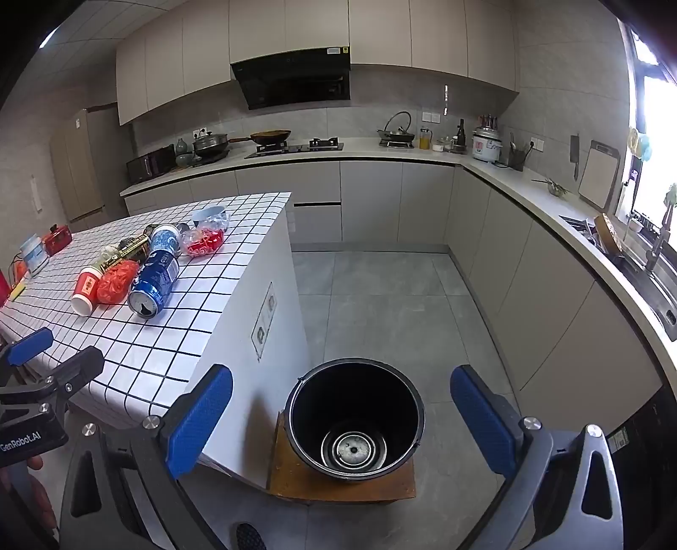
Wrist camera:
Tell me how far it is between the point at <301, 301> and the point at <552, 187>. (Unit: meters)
1.72
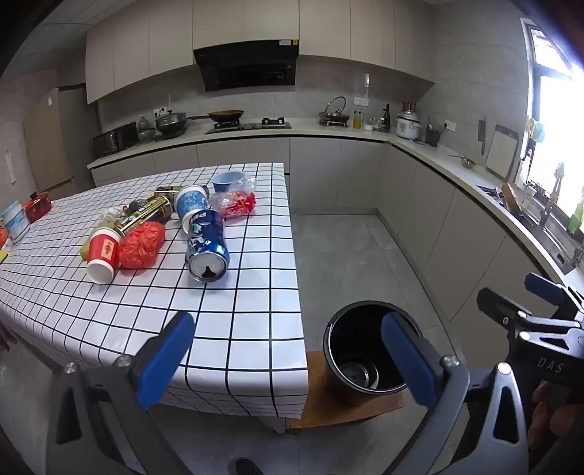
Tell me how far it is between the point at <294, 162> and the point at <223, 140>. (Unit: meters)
0.61
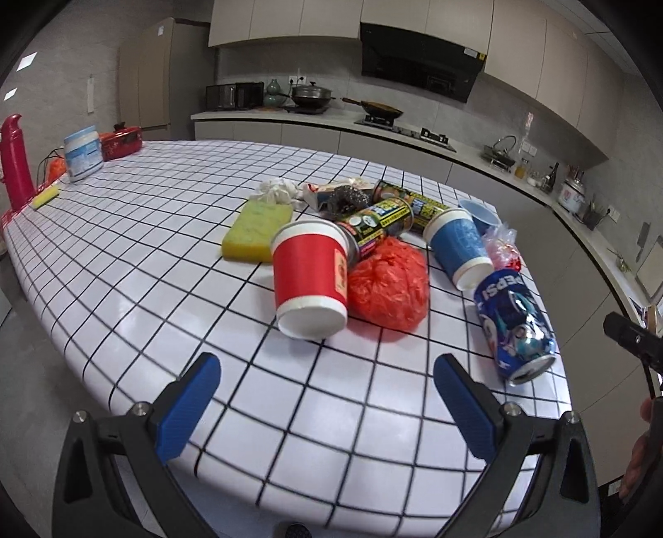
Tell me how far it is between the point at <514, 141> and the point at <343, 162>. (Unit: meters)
1.92
